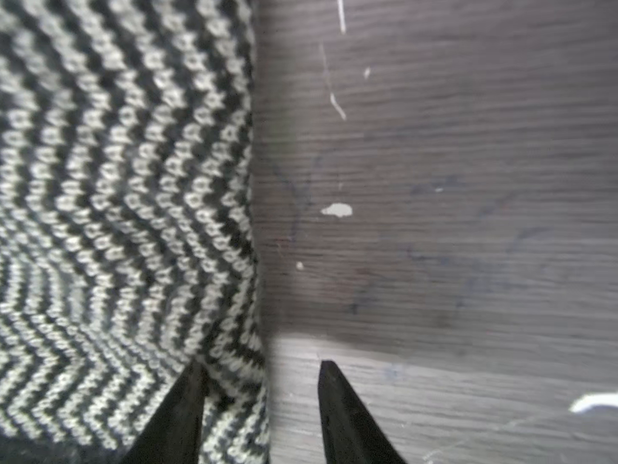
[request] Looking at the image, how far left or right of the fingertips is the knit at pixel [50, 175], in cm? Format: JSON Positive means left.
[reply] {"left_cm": 6.0}
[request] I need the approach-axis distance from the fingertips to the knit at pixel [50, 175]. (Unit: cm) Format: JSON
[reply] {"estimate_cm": 0.9}
